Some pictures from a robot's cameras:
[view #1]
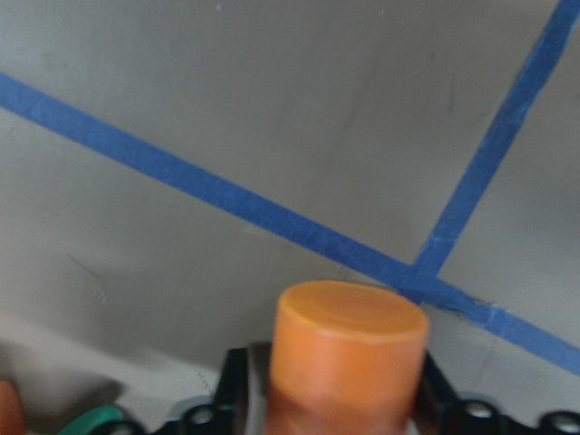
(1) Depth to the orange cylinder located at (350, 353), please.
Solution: 11.4 cm
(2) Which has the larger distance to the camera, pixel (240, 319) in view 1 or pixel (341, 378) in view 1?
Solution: pixel (240, 319) in view 1
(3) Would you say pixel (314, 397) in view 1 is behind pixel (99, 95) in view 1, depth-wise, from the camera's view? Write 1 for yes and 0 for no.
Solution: 0
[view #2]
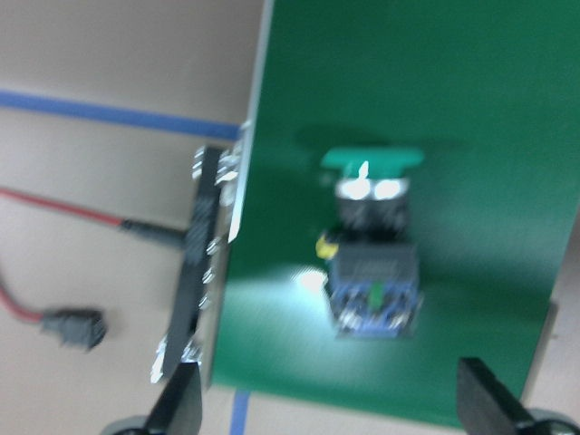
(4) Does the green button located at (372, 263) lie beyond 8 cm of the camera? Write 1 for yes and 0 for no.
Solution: 1
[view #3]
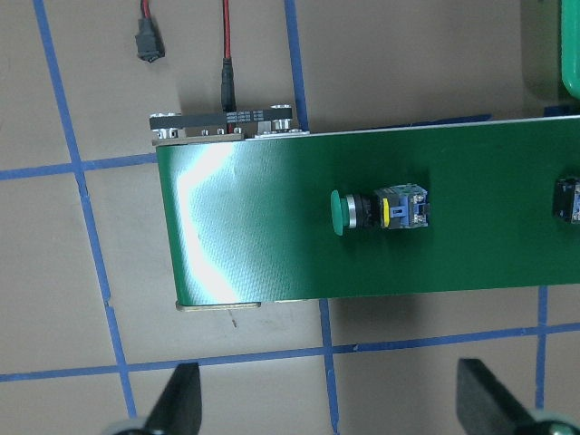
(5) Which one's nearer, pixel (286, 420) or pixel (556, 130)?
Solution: pixel (556, 130)
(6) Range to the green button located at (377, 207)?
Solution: 34.1 cm
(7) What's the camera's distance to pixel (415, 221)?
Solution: 33.0 cm
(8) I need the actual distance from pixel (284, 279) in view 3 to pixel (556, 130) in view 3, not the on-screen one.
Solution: 26.4 cm
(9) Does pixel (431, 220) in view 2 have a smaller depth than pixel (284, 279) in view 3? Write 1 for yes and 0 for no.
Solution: 1
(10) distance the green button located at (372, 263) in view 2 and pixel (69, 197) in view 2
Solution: 18.3 cm
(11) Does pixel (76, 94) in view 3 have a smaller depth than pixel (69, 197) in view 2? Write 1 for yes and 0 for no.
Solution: 0
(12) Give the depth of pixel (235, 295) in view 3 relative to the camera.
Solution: 38.6 cm
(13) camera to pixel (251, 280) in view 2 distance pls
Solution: 18.8 cm
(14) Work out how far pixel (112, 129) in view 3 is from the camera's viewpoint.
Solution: 42.9 cm
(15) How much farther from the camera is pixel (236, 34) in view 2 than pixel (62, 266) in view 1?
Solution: 8.9 cm
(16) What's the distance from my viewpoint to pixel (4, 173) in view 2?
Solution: 24.6 cm
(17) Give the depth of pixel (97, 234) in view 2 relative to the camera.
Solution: 25.2 cm
